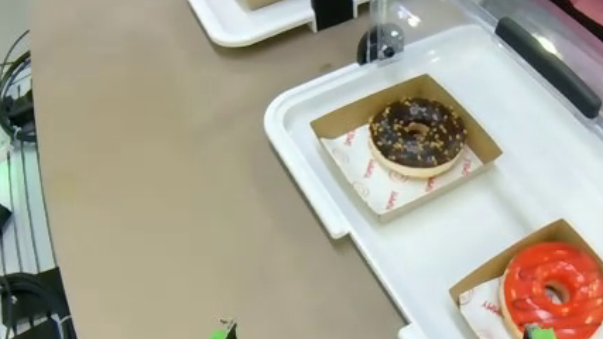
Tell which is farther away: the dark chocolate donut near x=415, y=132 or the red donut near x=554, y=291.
The dark chocolate donut.
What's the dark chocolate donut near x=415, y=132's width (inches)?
3.6 in.
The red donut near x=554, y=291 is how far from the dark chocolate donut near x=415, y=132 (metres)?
0.200 m.
